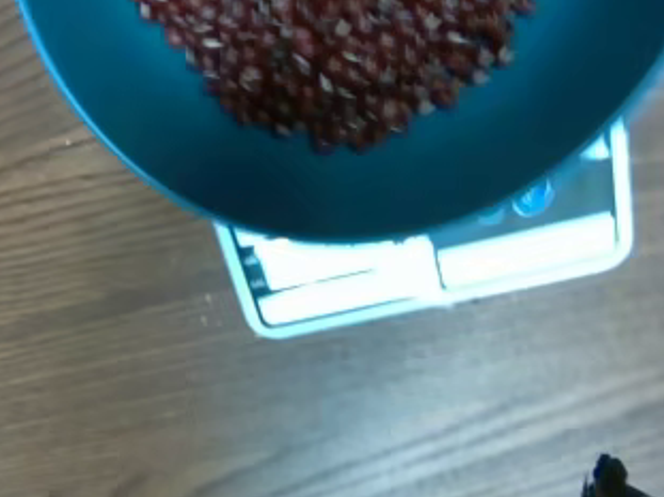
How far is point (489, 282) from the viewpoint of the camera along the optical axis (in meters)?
0.28

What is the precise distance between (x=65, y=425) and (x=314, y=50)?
0.710 ft

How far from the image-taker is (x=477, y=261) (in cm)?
27.8

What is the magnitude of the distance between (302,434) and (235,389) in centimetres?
3.8

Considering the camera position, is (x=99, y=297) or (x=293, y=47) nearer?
(x=293, y=47)

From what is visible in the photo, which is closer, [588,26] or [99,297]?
[588,26]

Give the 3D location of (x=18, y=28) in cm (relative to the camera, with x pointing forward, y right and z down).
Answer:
(26.4, -12.4, -8.7)

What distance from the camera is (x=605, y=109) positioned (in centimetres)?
17.7

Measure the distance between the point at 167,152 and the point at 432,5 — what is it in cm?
9.0

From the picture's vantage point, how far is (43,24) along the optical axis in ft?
0.55

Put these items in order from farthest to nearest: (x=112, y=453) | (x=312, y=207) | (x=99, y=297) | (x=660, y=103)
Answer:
1. (x=112, y=453)
2. (x=99, y=297)
3. (x=660, y=103)
4. (x=312, y=207)

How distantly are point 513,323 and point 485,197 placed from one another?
134 mm

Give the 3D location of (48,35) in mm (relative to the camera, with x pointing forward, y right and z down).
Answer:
(168, -71, -54)

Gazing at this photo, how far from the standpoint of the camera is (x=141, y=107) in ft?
0.63

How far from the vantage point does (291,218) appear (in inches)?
7.58

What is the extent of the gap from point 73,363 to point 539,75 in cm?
22.8

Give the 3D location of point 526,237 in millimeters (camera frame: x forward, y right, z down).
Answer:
(275, 73, -4)

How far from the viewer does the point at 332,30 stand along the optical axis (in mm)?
210

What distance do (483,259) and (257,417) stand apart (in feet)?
0.41

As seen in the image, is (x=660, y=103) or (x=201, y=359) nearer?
(x=660, y=103)

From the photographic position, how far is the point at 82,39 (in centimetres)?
17.9

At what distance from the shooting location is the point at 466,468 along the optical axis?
1.064ft

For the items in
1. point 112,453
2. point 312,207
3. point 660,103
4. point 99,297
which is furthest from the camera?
point 112,453
